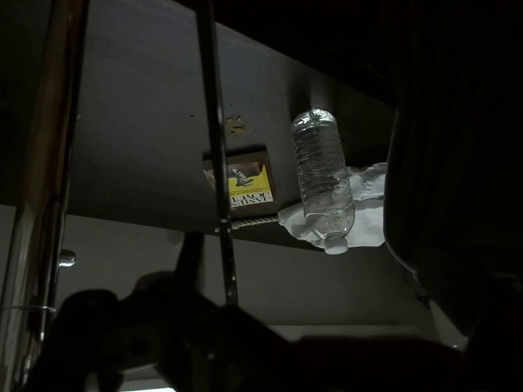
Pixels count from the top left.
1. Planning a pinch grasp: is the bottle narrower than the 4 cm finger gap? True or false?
False
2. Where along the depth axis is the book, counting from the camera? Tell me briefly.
About 65.2 cm from the camera.
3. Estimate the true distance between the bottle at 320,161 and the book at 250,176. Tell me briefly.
Around 17.5 cm.
